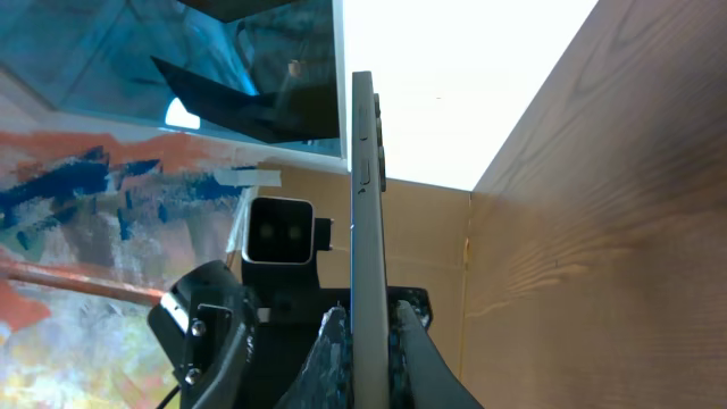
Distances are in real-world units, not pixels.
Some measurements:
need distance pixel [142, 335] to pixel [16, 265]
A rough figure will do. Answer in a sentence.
Measured in 3D, the distance from pixel [142, 335] to pixel [16, 265] is 39 centimeters.
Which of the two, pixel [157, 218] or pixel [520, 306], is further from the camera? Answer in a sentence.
Depth comparison of pixel [157, 218] and pixel [520, 306]: the farther is pixel [157, 218].
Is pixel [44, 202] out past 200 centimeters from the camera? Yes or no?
No.
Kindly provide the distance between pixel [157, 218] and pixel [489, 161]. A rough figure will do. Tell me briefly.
The straight-line distance between pixel [157, 218] and pixel [489, 161] is 85 centimeters.
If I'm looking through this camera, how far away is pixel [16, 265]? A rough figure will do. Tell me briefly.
In camera coordinates, pixel [16, 265] has a depth of 91 centimeters.
